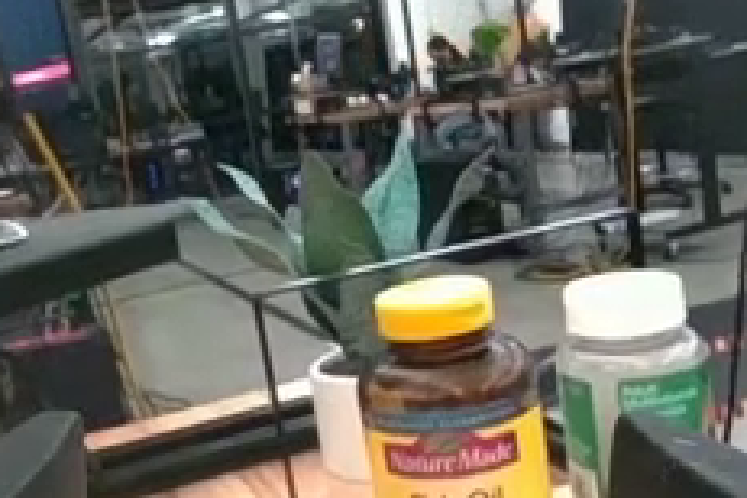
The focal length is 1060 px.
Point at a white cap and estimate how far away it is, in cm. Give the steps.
Pixel: (625, 308)
Edges: (564, 307), (683, 307)
Apparent size = 683 - 564 = 119 px
Actual size: about 4.9 cm
Distance = focal length * actual size / apparent size = 1060 * 4.9 / 119 = 43.6 cm
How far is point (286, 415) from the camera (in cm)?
83.1
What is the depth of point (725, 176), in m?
3.90
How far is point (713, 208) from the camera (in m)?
3.73
